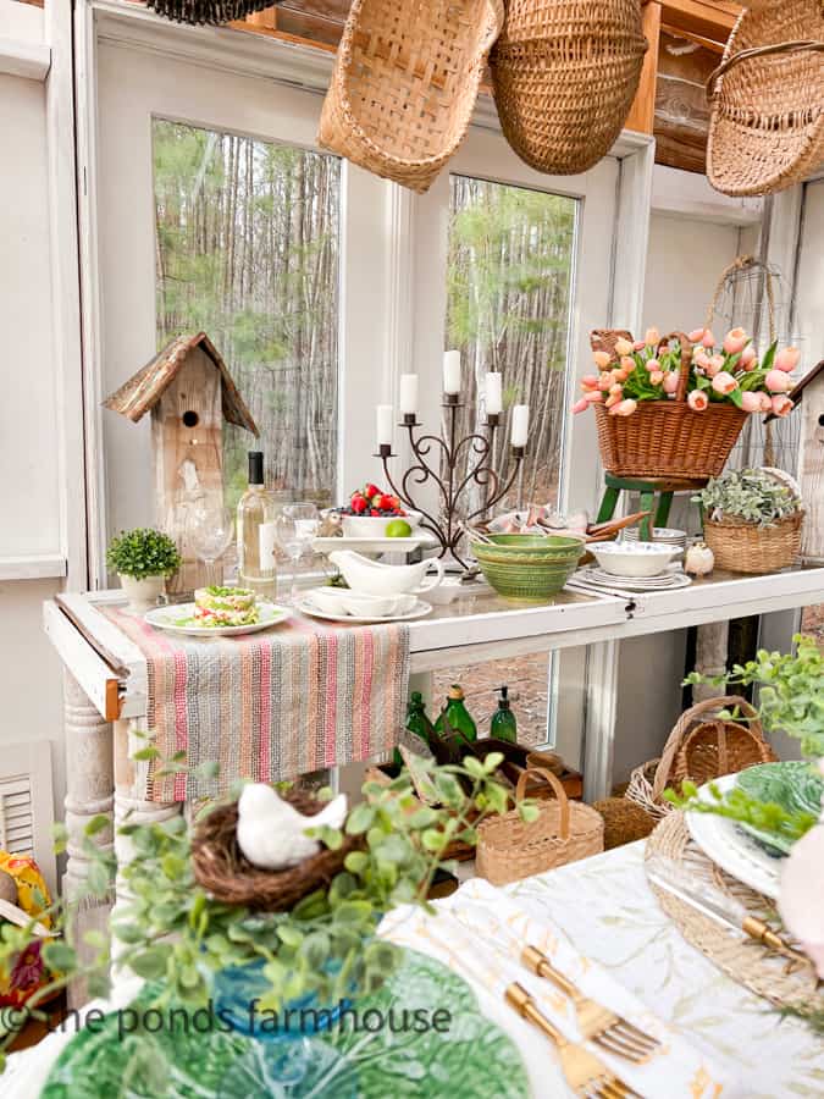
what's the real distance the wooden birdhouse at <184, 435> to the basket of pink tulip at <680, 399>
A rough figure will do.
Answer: Best guess: 1.1 metres.
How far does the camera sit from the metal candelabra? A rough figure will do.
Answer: Around 2.8 metres.
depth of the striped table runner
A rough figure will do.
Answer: Approximately 2.1 metres.
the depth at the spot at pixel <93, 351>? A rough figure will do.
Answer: Roughly 2.5 metres.
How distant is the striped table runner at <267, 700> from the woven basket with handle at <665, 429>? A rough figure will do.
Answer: Around 1.1 metres, point to point.
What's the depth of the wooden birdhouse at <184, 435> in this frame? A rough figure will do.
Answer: I'd say 2.4 metres.
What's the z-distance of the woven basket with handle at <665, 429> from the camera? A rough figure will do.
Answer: Approximately 2.8 metres.
